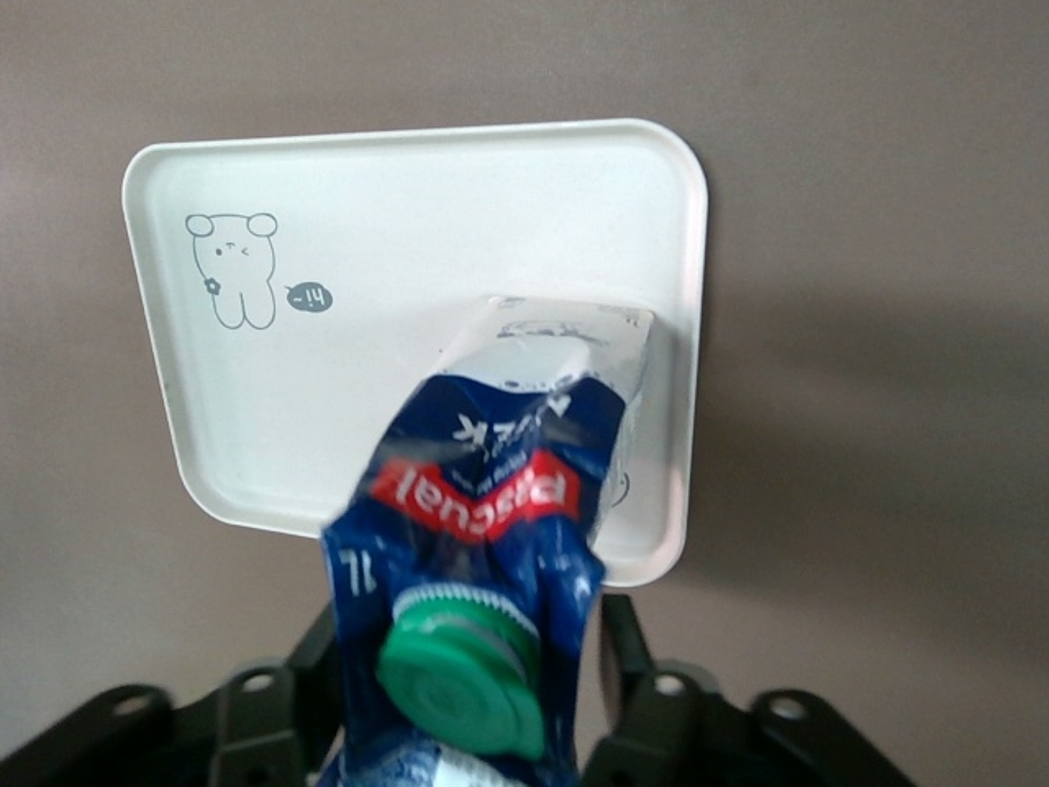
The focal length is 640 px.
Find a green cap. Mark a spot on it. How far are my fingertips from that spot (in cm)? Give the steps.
Where the fingertips would meet: pixel (486, 627), depth ≈ 16.4 cm
Green cap: pixel (456, 671), depth ≈ 10.6 cm
Forward = object depth − fingertip depth = 10.6 − 16.4 = -5.8 cm
Right of the fingertips ≈ -0.1 cm
Down from the fingertips ≈ -1.4 cm
Straight-line distance = √(forward² + right² + down²) = √((-5.8)² + (-0.1)² + (-1.4)²) = 6.0 cm
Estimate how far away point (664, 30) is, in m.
0.254
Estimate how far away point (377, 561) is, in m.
0.114
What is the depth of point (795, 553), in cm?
30.4
